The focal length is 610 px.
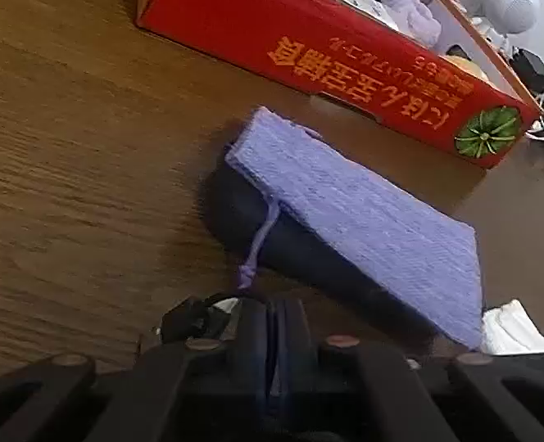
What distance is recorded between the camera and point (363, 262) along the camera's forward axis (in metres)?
0.25

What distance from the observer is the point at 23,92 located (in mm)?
259

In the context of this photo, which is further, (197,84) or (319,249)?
(197,84)

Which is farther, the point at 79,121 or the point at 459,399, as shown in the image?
the point at 79,121

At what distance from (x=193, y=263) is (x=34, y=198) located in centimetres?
6.9

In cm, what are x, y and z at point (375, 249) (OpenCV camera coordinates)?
(4.5, 1.3, 26.6)

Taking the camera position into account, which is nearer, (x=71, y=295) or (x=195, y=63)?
(x=71, y=295)

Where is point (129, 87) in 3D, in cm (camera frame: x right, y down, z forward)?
(-7.4, -6.8, 30.5)

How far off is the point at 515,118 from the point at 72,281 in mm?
376

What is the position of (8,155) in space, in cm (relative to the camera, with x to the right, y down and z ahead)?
(-10.6, -2.5, 23.1)

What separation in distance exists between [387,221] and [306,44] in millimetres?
145

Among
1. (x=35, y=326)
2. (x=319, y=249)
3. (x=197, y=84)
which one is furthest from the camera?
(x=197, y=84)

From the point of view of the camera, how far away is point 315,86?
404mm

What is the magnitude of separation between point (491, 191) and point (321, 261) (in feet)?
0.89

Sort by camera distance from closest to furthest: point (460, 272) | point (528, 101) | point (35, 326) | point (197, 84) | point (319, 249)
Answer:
point (35, 326) < point (319, 249) < point (460, 272) < point (197, 84) < point (528, 101)

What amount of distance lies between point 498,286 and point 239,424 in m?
0.32

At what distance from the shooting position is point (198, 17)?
350mm

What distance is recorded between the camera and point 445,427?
0.08m

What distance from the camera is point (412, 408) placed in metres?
0.08

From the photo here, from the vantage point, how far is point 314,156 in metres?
0.29

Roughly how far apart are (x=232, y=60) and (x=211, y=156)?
102 millimetres

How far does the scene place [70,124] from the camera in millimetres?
263

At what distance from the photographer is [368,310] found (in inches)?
10.96
